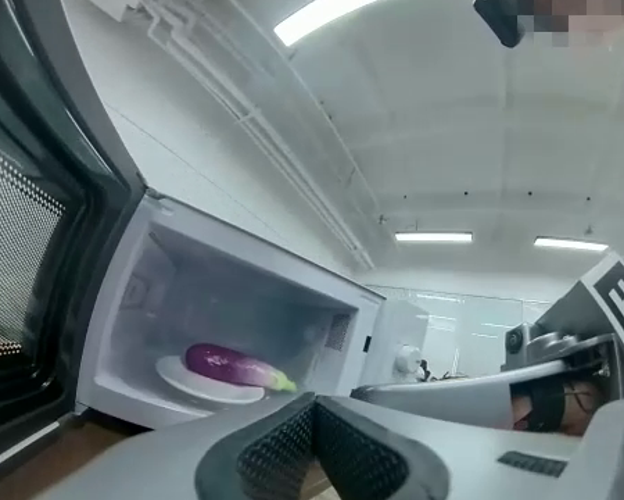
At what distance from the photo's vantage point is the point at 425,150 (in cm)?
275.8

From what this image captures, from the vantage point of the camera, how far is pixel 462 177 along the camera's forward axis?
2.83 m

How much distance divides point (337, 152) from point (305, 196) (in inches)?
31.42

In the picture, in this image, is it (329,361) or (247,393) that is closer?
(247,393)

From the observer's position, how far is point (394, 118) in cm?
254.2

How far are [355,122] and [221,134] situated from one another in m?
1.78

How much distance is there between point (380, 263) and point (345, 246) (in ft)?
3.64

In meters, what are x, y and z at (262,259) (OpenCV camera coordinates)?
(-0.056, 0.009, 0.234)

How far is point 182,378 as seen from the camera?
0.683 ft

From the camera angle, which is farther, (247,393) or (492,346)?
(492,346)

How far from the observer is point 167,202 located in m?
0.20

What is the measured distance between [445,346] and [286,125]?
4.32 meters

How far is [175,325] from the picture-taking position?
0.38 m

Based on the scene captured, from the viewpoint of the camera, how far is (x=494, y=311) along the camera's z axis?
9.480 feet

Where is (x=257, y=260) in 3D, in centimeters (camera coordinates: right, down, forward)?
(-6.1, 1.1, 23.1)

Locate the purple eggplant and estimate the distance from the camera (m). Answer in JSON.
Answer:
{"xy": [229, 365], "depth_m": 0.252}

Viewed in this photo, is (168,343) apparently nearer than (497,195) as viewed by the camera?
Yes

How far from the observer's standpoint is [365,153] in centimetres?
317.2
